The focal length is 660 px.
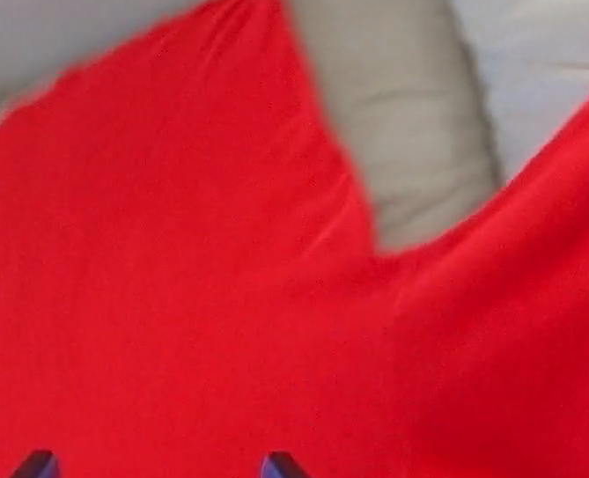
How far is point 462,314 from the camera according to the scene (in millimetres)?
253

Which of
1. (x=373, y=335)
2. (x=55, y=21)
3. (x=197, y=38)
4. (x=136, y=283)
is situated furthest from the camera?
(x=55, y=21)

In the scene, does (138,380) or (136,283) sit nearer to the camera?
(138,380)

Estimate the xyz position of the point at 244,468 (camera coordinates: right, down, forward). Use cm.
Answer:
(-1.9, 9.4, 25.9)

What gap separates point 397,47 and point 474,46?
0.05m

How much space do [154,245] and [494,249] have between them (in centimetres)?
20.6

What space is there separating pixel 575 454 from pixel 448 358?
63mm

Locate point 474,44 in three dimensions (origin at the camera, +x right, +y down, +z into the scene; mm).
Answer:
(115, -122, 390)

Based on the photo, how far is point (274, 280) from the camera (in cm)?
32.6

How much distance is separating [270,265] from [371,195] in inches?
2.61

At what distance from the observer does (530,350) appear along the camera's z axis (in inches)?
9.21

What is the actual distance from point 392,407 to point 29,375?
0.22 metres

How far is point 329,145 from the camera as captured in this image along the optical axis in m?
0.37

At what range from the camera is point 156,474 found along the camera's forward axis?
0.28m

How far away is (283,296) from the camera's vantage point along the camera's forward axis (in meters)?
0.31

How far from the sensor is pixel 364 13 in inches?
17.67

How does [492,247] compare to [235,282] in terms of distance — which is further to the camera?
[235,282]

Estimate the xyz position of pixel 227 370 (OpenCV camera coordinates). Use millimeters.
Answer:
(-30, 60, 298)

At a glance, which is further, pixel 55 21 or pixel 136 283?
pixel 55 21

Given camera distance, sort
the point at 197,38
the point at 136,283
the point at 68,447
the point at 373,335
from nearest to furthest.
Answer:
the point at 373,335 → the point at 68,447 → the point at 136,283 → the point at 197,38

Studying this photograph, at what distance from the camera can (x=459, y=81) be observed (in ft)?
1.28

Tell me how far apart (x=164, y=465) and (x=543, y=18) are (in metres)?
0.30

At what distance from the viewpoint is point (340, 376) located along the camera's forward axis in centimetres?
26.6
